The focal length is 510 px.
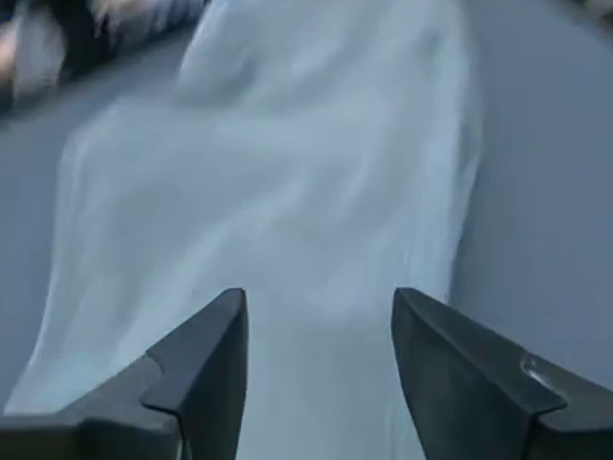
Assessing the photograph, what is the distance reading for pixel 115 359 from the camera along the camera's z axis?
30.5 cm

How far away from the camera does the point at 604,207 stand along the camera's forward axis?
11.65 inches

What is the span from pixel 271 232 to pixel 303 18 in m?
0.210

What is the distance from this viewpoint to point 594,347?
0.830 feet

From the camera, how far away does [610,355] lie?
0.249 m

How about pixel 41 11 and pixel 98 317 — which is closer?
pixel 98 317

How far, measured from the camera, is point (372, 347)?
0.276m

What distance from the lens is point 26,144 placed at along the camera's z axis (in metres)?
0.466

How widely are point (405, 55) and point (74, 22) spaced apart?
30.7 cm

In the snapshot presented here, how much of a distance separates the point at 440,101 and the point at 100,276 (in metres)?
0.266

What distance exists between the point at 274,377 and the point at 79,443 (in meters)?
0.251

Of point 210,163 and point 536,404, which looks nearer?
point 536,404

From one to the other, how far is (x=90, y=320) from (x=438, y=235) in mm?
227

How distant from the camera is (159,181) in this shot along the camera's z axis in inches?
15.11

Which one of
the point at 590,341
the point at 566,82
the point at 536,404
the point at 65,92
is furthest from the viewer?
the point at 65,92

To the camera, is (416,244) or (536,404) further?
(416,244)

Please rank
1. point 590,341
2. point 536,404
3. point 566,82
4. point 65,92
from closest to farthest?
1. point 536,404
2. point 590,341
3. point 566,82
4. point 65,92

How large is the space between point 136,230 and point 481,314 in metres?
0.237

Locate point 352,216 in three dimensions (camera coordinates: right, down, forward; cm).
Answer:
(2.8, -0.9, 32.5)

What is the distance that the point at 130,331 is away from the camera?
0.315 meters

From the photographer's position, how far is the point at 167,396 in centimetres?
6.2

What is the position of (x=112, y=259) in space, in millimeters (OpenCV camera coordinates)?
(-138, 21, 353)

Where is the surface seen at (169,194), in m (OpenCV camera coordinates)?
(-0.104, -0.027, 0.378)
